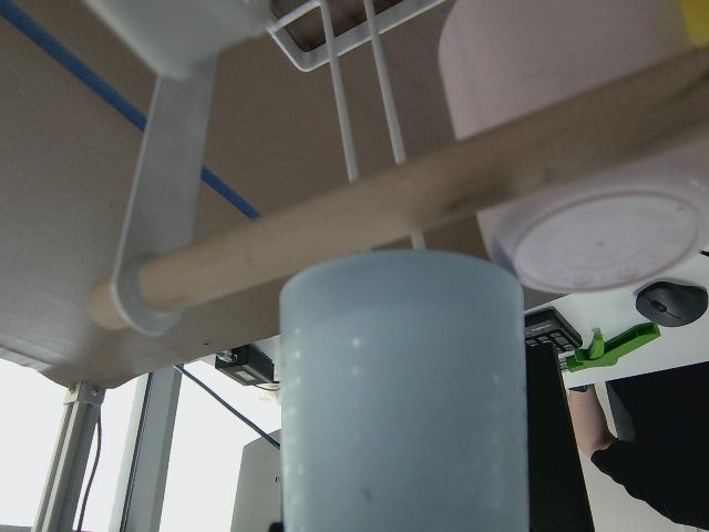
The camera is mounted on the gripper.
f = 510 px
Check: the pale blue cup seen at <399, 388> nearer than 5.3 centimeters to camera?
no
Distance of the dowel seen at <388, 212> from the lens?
approximately 9.1 centimeters
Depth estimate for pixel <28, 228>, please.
approximately 37.1 centimeters
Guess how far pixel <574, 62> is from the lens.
approximately 12.9 centimeters
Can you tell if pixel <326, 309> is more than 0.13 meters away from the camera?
no
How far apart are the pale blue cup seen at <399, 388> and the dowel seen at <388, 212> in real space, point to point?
approximately 3.4 centimeters
